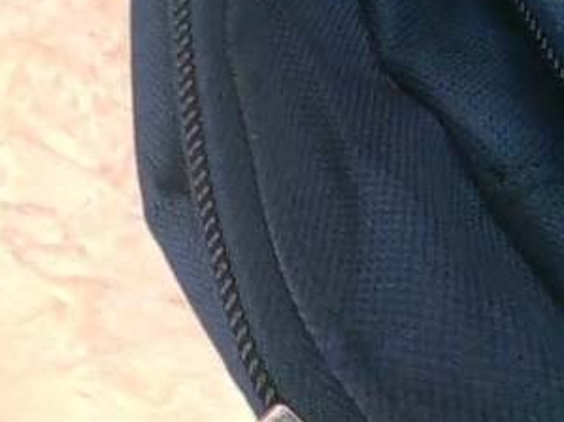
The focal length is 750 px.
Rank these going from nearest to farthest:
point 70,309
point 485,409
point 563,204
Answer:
point 485,409, point 563,204, point 70,309

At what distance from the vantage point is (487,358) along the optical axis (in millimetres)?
71

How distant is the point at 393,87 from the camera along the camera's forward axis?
98 millimetres

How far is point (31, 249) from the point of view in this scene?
23.0 cm

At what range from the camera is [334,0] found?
99 mm

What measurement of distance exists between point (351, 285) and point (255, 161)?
0.018 metres

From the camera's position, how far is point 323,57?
93mm

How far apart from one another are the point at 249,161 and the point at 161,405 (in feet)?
0.450

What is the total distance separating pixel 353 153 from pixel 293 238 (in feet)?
0.049

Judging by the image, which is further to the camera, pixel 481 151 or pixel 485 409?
pixel 481 151

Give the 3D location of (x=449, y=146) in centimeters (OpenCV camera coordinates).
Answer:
(2.2, -0.8, 9.5)

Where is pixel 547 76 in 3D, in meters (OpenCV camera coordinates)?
(0.036, -0.018, 0.100)

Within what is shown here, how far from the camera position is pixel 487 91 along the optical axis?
9.8 cm

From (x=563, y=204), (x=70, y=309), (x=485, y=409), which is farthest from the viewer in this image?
(x=70, y=309)

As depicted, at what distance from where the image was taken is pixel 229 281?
8.3 centimetres

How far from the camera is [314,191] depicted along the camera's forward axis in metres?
0.082

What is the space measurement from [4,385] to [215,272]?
0.175 metres

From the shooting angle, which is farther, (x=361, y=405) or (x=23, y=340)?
(x=23, y=340)

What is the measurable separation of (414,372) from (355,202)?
0.021m

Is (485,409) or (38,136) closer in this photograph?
(485,409)

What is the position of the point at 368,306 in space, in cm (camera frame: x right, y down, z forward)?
(0.9, 1.0, 7.5)

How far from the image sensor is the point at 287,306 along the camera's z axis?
79 mm

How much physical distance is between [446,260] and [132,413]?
0.497ft
